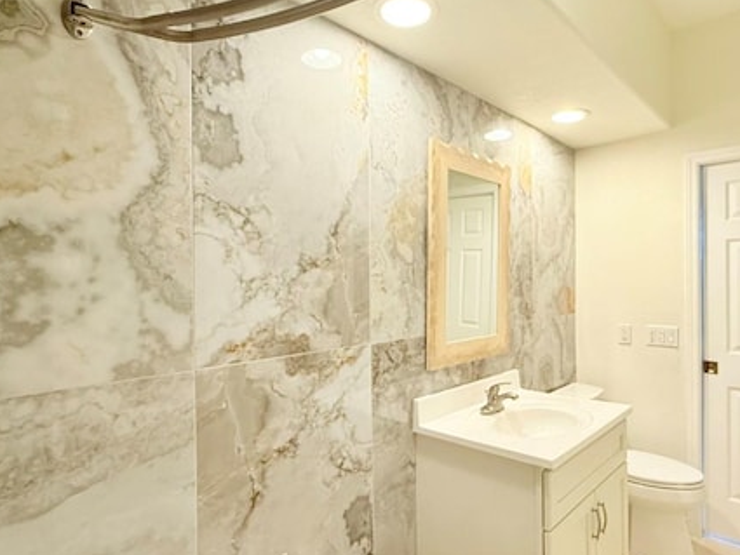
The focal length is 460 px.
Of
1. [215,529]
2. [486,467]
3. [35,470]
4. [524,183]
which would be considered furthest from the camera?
[524,183]

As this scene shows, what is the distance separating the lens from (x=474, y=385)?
1.91m

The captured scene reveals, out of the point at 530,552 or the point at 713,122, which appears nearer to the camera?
the point at 530,552

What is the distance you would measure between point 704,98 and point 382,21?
1950 millimetres

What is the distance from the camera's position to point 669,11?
90.0 inches

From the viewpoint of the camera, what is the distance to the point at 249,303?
1.24m

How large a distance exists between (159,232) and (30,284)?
25 centimetres

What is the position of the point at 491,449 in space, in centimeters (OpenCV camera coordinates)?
(39, 55, 143)

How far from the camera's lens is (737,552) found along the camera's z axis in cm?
217

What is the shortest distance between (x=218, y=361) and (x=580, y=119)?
2015 mm

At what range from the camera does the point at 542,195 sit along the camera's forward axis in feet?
7.94

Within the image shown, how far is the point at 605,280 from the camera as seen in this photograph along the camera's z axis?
2630 mm

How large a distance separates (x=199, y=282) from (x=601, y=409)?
61.2 inches

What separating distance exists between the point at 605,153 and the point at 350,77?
1.86 meters

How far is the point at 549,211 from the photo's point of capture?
2.48 metres

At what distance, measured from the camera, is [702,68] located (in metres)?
2.32

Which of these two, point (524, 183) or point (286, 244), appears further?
point (524, 183)

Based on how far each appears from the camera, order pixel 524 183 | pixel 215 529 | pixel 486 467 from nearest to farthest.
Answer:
pixel 215 529, pixel 486 467, pixel 524 183

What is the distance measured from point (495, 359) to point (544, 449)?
690 mm

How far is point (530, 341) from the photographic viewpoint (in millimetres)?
2287

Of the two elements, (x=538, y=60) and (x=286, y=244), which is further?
(x=538, y=60)

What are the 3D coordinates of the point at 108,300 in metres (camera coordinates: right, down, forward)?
(-0.54, 0.05, 1.02)

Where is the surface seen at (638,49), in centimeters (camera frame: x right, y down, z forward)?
(120, -101, 198)
